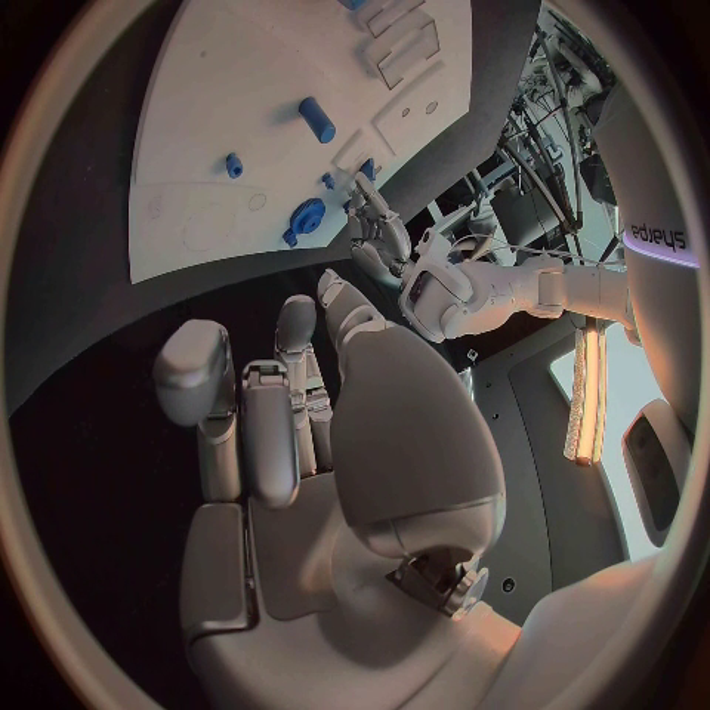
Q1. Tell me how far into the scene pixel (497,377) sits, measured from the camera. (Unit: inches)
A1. 80.8

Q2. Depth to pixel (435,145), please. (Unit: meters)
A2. 0.291

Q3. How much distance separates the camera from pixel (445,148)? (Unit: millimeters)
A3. 314

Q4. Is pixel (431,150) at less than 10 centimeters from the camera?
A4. nope

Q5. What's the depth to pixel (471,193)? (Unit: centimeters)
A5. 133.9

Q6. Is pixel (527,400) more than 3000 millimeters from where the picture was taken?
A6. nope

